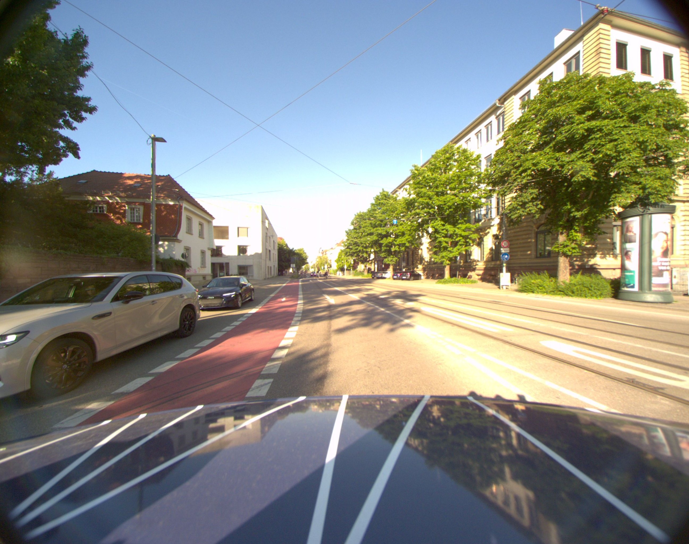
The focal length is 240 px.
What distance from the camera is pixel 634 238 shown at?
444 inches

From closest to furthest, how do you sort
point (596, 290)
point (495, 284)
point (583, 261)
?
point (596, 290)
point (583, 261)
point (495, 284)

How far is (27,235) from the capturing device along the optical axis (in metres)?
11.0

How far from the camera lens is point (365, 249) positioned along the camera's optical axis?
5256cm

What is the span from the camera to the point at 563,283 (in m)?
13.9

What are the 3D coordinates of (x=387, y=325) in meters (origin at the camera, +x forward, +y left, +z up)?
(7.34, -1.28, -1.55)

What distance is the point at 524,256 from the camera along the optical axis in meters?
22.8

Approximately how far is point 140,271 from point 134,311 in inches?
548

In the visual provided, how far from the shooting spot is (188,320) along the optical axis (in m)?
6.22

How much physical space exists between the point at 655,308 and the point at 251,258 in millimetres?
45414

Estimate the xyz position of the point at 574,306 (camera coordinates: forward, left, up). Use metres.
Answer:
(10.94, -10.31, -1.46)

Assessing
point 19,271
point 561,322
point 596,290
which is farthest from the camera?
point 596,290

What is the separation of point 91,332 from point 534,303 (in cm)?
1532

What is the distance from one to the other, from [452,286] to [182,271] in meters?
24.4

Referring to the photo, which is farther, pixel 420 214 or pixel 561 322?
pixel 420 214

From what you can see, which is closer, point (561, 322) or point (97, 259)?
point (561, 322)

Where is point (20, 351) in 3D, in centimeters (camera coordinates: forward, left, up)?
(282, 379, -90)

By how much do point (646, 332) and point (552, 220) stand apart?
479 inches

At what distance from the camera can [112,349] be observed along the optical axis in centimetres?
400

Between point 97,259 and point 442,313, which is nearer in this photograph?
point 442,313

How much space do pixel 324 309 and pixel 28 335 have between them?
8.12 m

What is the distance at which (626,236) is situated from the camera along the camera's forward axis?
455 inches

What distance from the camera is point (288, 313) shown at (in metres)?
9.85
